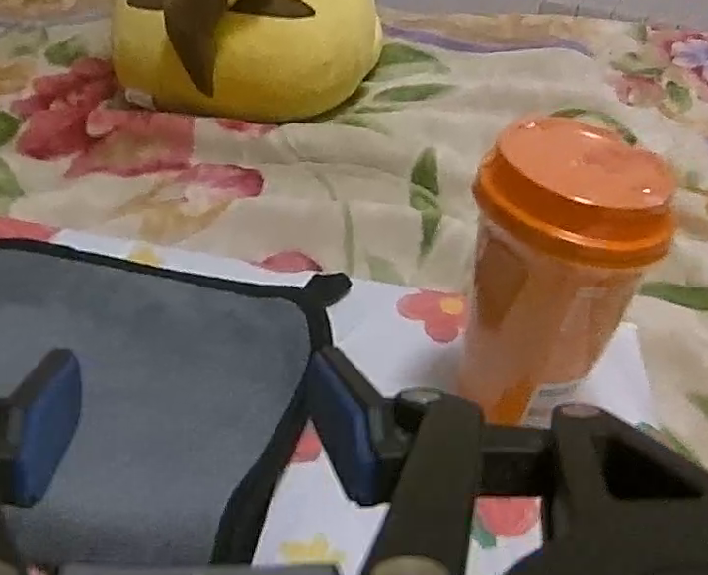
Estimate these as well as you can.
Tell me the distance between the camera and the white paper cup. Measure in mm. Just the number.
white paper cup not visible
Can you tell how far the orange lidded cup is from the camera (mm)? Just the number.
262
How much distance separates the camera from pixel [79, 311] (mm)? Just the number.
358
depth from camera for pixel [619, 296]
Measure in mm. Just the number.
272
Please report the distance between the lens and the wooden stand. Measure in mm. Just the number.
not in frame
